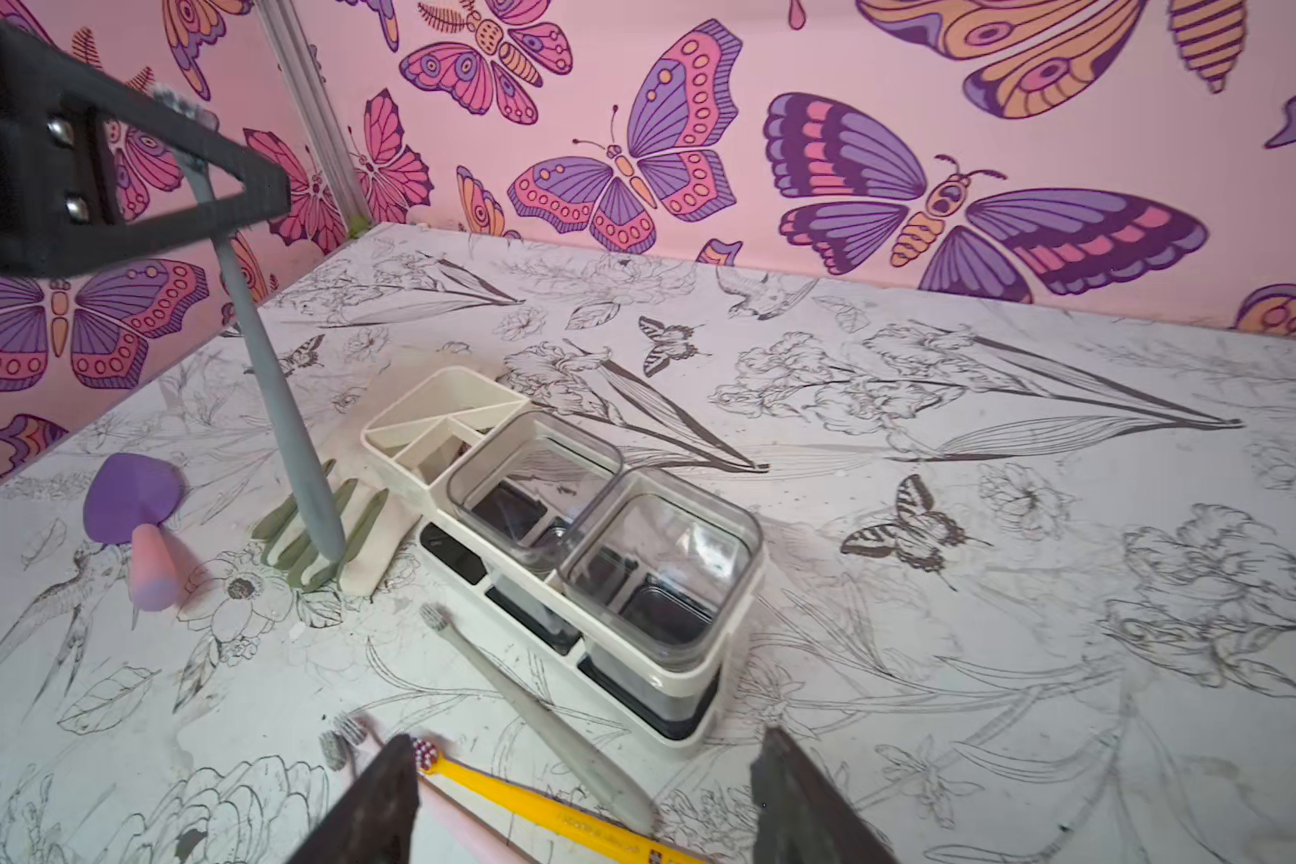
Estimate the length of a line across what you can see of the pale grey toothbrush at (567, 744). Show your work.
Real size ≈ 17.9 cm
Edge pixels: (423, 606), (652, 826)
Size in the image = √((652 − 423)² + (826 − 606)²) = 318 px
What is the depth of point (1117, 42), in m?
0.41
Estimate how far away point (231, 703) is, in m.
0.33
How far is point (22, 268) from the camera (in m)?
0.16
